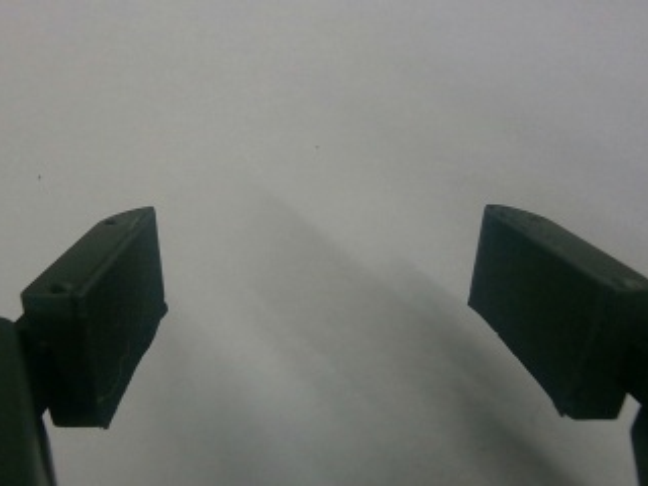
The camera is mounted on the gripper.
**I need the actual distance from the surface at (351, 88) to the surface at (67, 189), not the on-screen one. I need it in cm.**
11.4 cm

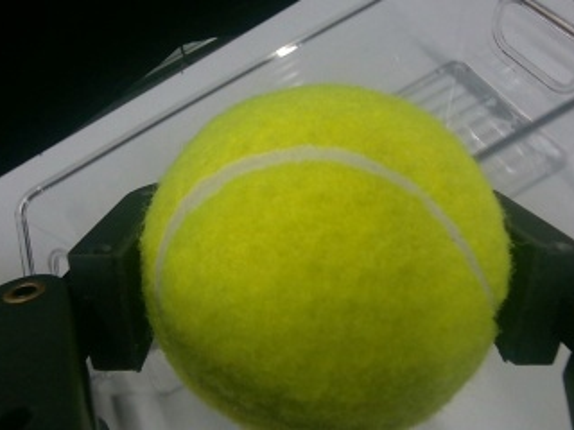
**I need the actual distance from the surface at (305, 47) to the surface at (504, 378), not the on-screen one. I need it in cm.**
24.4 cm

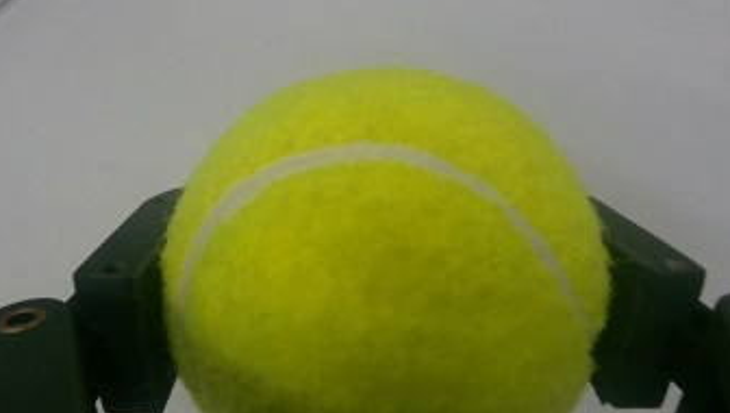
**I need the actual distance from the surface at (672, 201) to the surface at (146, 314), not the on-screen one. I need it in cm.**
19.1 cm

